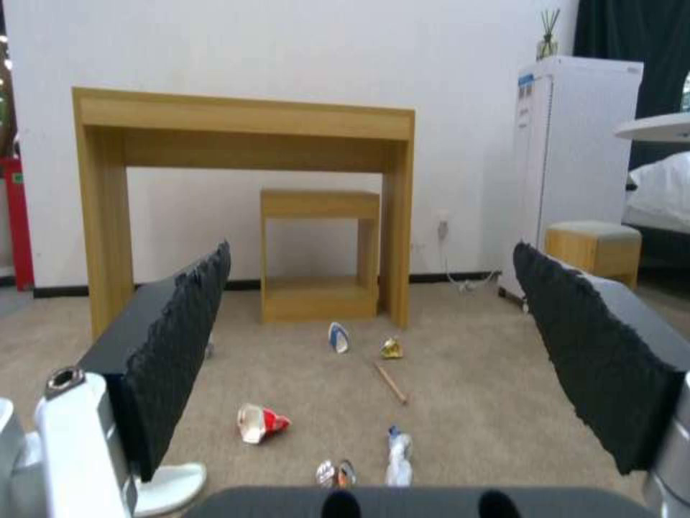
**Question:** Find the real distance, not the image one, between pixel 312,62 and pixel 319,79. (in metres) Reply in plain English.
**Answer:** approx 0.08 m

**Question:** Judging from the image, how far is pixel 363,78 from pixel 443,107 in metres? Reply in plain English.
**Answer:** approx 0.55 m

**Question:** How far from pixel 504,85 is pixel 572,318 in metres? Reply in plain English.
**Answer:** approx 2.56 m

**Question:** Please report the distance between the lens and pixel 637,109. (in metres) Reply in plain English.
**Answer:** Looks like 2.51 m.

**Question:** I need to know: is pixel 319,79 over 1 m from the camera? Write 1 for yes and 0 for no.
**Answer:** 1

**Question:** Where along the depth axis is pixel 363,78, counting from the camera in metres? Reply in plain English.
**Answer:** Pixel 363,78 sits about 2.10 m away.

